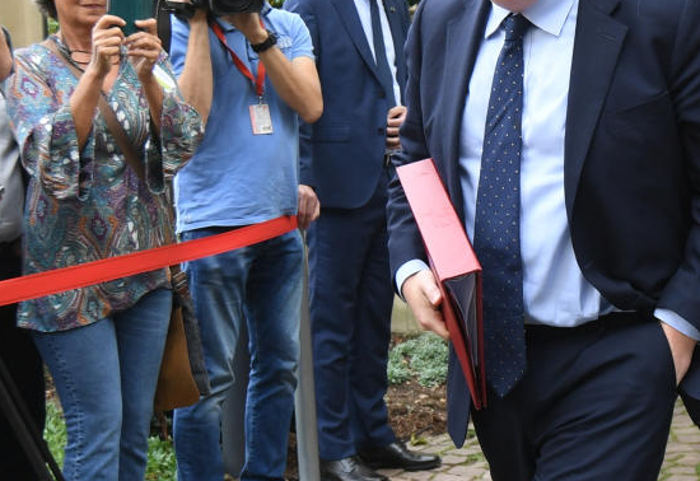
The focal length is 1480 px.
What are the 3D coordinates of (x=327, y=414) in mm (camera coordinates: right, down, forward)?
(-90, 700, 5960)

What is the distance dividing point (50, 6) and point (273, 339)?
1.49 m

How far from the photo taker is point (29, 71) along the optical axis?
438cm

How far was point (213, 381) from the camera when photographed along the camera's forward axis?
5.10 meters

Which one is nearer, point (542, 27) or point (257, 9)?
point (542, 27)

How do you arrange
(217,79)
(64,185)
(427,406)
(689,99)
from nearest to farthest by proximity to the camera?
(689,99)
(64,185)
(217,79)
(427,406)

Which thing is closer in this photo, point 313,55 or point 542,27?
point 542,27

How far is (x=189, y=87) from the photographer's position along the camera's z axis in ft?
16.1

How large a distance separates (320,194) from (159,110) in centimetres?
150

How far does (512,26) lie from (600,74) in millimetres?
240

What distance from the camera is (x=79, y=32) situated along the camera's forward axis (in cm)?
454

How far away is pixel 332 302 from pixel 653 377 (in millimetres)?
3061

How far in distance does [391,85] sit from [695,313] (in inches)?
129

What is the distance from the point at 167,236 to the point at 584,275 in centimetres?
194

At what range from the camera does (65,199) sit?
432 centimetres

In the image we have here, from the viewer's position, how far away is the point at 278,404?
542 centimetres

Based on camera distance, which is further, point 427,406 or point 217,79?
point 427,406

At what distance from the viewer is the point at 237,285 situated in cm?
522

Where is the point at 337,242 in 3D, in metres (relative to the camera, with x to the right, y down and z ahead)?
(-0.05, 0.01, 5.99)

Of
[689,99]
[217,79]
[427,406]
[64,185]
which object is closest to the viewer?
[689,99]

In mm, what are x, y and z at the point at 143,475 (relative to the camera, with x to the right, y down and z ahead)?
(-644, 731, 4599)

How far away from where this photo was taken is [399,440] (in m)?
6.49

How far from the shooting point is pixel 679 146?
10.1 feet
